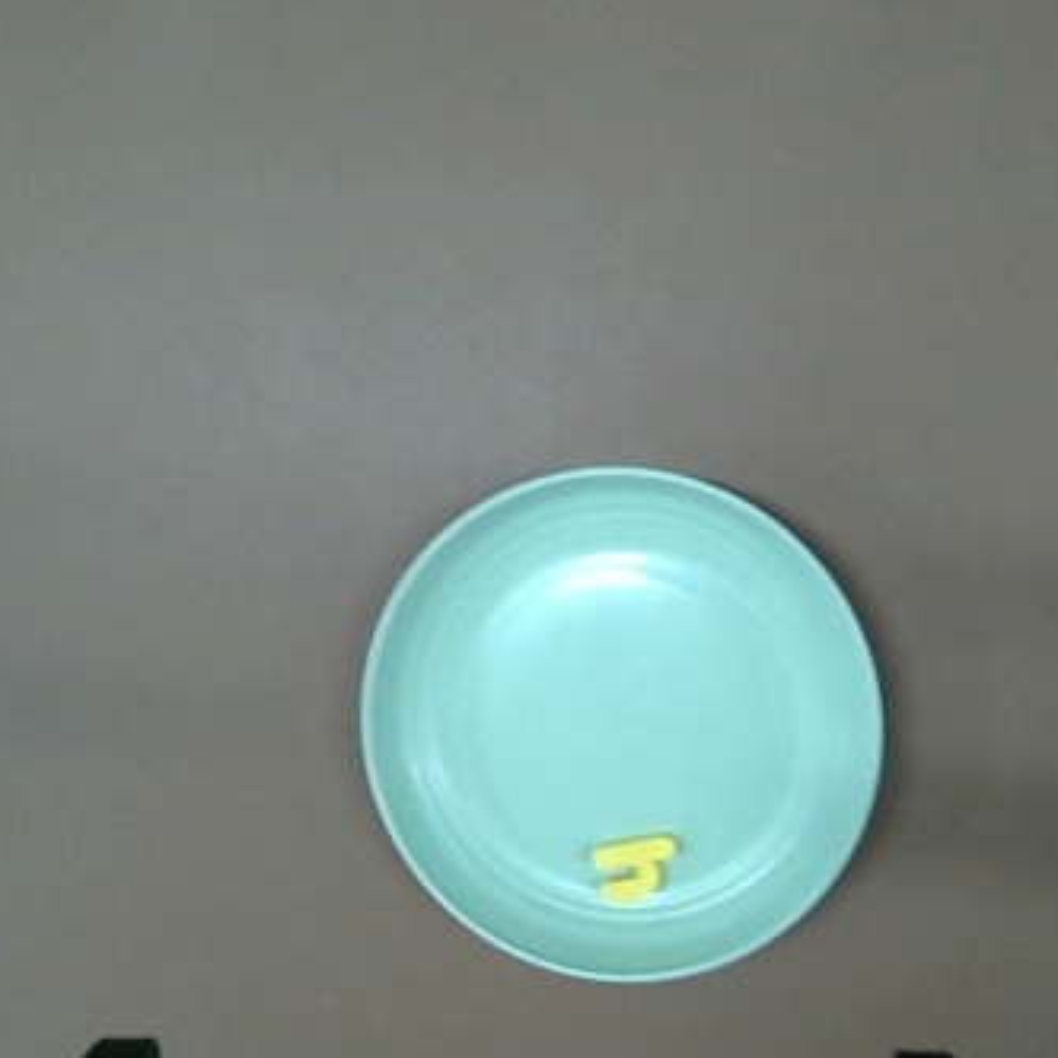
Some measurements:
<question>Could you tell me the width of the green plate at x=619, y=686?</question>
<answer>0.201 m.</answer>
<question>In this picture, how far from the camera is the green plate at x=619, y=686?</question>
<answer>0.491 m.</answer>
